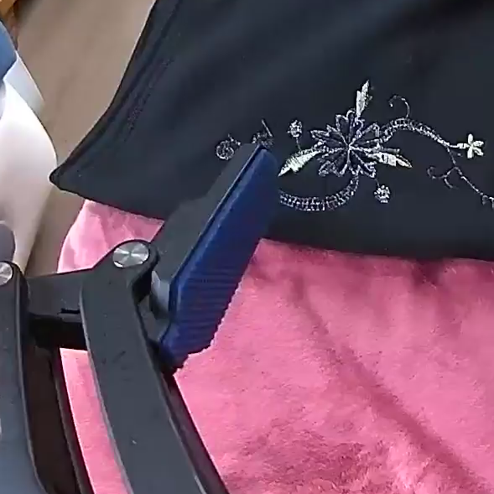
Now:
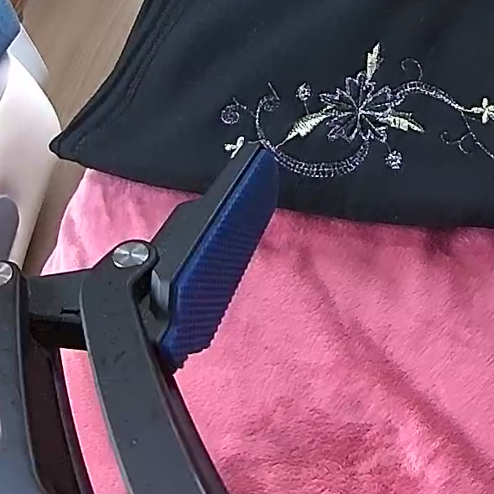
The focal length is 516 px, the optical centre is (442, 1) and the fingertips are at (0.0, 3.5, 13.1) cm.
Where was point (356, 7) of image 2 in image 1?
[345, 45]
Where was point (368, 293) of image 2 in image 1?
[359, 321]
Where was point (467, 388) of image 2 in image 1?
[455, 411]
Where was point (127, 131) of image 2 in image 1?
[125, 164]
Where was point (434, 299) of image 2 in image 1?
[423, 327]
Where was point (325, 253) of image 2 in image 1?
[317, 283]
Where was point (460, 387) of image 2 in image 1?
[448, 409]
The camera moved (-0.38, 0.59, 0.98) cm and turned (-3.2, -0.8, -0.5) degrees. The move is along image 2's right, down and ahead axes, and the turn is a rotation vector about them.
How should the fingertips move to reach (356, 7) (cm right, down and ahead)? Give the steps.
Match in image 1: (345, 45)
Lens distortion: small
With the camera's turn undone = (345, 45) rotated by (3.2, 0.8, 0.5) degrees = (352, 15)
Disparity in y = 15 - 7 = 8 px, too small to triangulate
Depth ≈ 29.6 cm
Right of the camera = (x - centre x) * depth / focal length = (356 - 442) * 29.6 / 516 = -4.9 cm
Down from the camera = (y - centre y) * depth / focal length = (7 - 1) * 29.6 / 516 = 0.3 cm
Offset = (right, down, depth) - fingertips = (-4.9, 0.3, 29.6) - (0.0, 3.5, 13.1) = (-4.9, -3.2, 16.5) cm
Would closing now pinch that exact spot? no
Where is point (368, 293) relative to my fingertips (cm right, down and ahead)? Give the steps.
Match in image 1: (359, 321)
Lens distortion: too large to triangulate
Depth ≈ 19.3 cm
Right of the camera ≈ -3.1 cm
Down from the camera ≈ 12.4 cm
Offset = (right, down, depth) - fingertips = (-3.1, 12.4, 19.3) - (0.0, 3.5, 13.1) = (-3.1, 8.9, 6.2) cm
Would closing now pinch that exact spot? no
